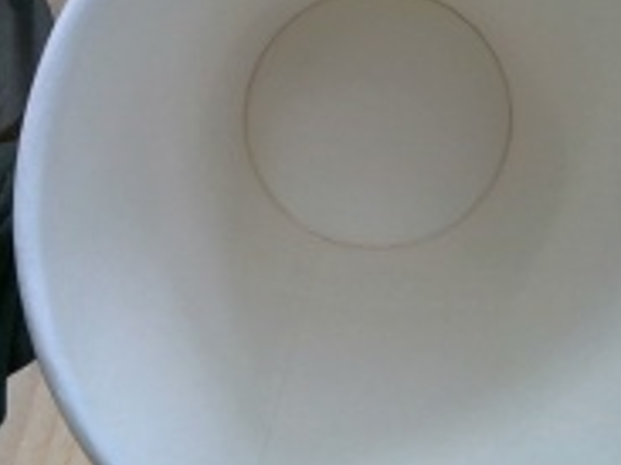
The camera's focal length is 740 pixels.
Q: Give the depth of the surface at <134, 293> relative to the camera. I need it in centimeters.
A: The depth is 8.3 centimeters.
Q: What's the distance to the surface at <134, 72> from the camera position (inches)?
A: The camera is 3.1 inches from the surface at <134, 72>.
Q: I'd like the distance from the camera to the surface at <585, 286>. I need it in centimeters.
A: Its depth is about 9.2 centimeters.
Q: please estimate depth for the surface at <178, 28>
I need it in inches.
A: The surface at <178, 28> sits about 3.3 inches away.
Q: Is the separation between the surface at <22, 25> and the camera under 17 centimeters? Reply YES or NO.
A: NO
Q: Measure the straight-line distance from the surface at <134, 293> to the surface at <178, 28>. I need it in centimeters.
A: That's roughly 3.1 centimeters.
